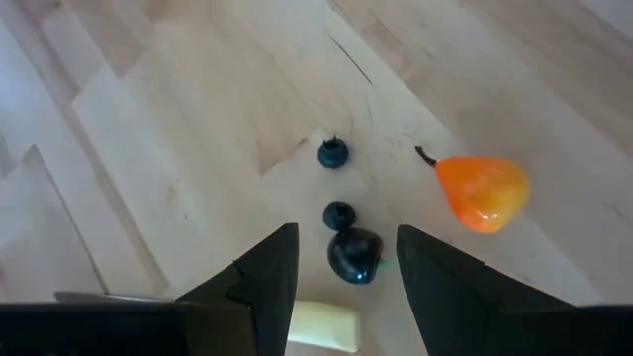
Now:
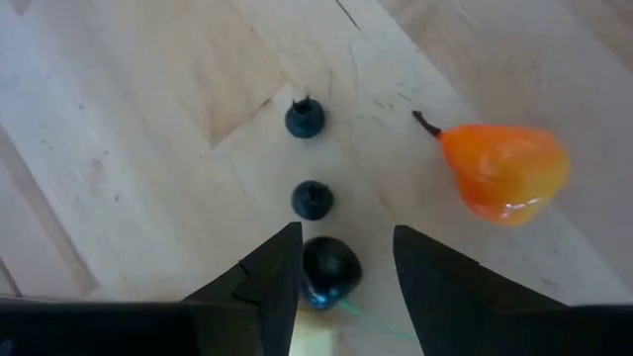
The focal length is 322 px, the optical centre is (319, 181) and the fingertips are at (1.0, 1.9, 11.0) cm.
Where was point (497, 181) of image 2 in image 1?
[475, 199]
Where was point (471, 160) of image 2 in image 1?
[457, 183]
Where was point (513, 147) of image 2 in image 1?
[486, 173]
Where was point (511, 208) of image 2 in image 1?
[487, 218]
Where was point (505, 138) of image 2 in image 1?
[481, 167]
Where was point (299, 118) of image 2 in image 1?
[328, 153]
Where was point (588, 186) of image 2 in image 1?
[554, 202]
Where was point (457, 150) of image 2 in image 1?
[447, 176]
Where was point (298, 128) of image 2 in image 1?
[327, 160]
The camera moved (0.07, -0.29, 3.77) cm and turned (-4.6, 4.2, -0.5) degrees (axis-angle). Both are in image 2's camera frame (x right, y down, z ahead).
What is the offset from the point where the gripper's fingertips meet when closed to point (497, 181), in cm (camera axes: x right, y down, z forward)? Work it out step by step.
Match in image 1: (475, 199)
Lens distortion: small
Corrected for the turn = (475, 199) rotated by (4.6, -4.2, 0.5) degrees = (447, 174)
Disparity in x = 447 − 497 = -50 px
Pixels from centre = 447 − 319 = 128 px
Depth = (focal length × move right − pixels from centre × move ahead) ÷ disparity = (322 × 0.07 − 128 × 3.77) ÷ (-50) = (22.54 − 482.56) ÷ (-50) = -460.02 ÷ (-50) = 9.2 cm
Right of the camera = (x − centre x) × depth ÷ focal length = (497 − 319) × 9.2 ÷ 322 = 5.1 cm
Down from the camera = (y − centre y) × depth ÷ focal length = (181 − 181) × 9.2 ÷ 322 = 0.0 cm
Offset = (right, down, depth) − fingertips = (5.1, 0.0, 9.2) − (1.0, 1.9, 11.0) = (4.1, -1.9, -1.8) cm
Between the fingers? no
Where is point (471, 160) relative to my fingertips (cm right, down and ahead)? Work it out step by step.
Match in image 1: (457, 183)
Lens distortion: small
Corrected for the turn = (457, 183) rotated by (4.6, -4.2, 0.5) degrees = (430, 158)
Disparity in x = 430 − 471 = -41 px
Pixels from centre = 430 − 319 = 111 px
Depth = (focal length × move right − pixels from centre × move ahead) ÷ disparity = (322 × 0.07 − 111 × 3.77) ÷ (-41) = (22.54 − 418.47) ÷ (-41) = -395.93 ÷ (-41) = 9.7 cm
Right of the camera = (x − centre x) × depth ÷ focal length = (471 − 319) × 9.7 ÷ 322 = 4.6 cm
Down from the camera = (y − centre y) × depth ÷ focal length = (160 − 181) × 9.7 ÷ 322 = -0.6 cm
Offset = (right, down, depth) − fingertips = (4.6, -0.6, 9.7) − (1.0, 1.9, 11.0) = (3.6, -2.5, -1.3) cm
Between the fingers? no
